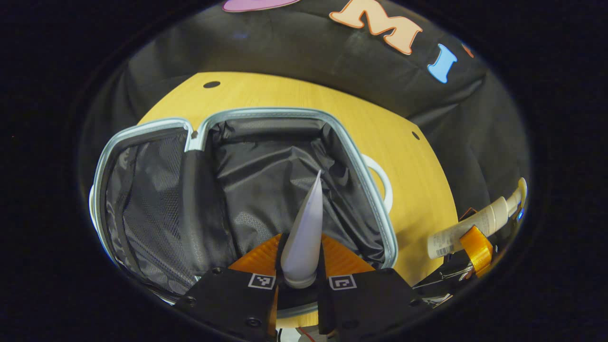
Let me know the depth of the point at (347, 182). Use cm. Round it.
24cm

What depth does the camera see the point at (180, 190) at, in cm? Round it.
13cm

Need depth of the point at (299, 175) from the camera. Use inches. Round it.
10in

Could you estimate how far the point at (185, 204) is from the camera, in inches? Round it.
5in

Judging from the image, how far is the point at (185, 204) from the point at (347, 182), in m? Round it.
0.23m

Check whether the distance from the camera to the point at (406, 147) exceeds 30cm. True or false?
true

